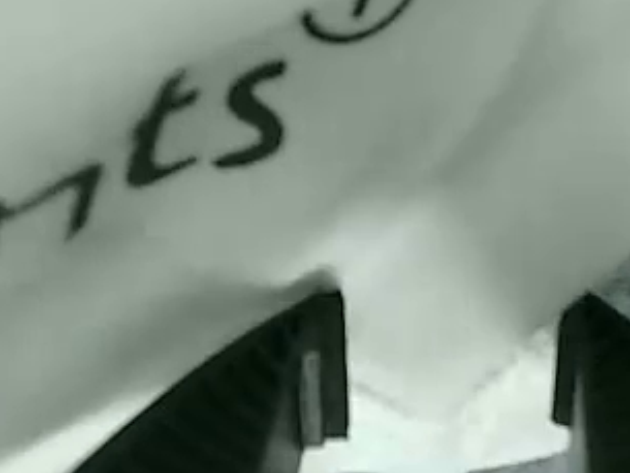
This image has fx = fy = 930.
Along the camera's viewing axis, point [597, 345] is 0.11 m out.
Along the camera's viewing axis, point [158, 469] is 0.10 m out.
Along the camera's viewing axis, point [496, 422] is 0.14 m out.
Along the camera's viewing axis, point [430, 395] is 0.14 m out.
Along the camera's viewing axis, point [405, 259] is 0.13 m out.
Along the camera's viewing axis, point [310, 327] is 0.13 m out.
